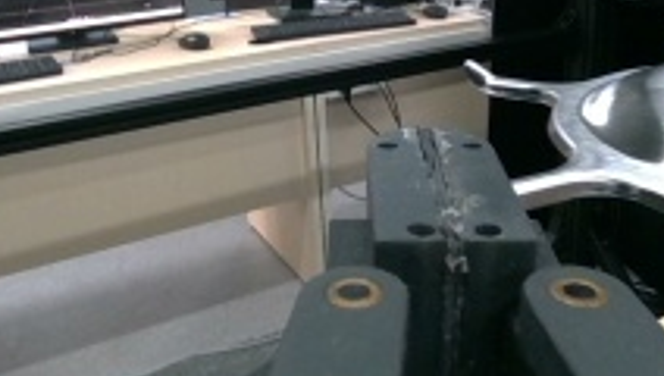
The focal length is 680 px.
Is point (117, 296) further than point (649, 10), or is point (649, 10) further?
point (117, 296)

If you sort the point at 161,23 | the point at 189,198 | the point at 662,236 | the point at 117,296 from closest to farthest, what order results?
the point at 662,236 < the point at 189,198 < the point at 161,23 < the point at 117,296

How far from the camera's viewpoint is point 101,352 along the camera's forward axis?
1850mm

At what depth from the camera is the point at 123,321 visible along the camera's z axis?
1983 millimetres

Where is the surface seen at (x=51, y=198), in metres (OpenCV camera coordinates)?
(-0.622, 0.022, 1.556)

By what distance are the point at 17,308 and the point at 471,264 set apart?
7.318ft

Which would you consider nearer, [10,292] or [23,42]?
[23,42]

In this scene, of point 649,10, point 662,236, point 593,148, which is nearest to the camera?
point 593,148

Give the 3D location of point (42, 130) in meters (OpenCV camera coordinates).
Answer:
(-0.419, -0.086, 1.006)

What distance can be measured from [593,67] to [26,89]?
119.0cm

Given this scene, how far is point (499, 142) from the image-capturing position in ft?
5.272

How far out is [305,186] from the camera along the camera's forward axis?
1.865 meters

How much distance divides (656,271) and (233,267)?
1.243 meters

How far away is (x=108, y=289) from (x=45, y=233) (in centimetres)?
59.6

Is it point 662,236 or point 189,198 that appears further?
point 189,198

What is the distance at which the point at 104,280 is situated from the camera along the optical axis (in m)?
2.191

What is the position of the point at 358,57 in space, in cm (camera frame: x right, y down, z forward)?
(5.3, -25.3, 130.6)

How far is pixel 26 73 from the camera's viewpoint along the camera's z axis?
1517 millimetres

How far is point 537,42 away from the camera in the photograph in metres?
1.397

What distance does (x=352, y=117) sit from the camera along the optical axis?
1.816 m

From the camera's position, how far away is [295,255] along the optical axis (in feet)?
6.896

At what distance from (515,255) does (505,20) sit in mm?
1435
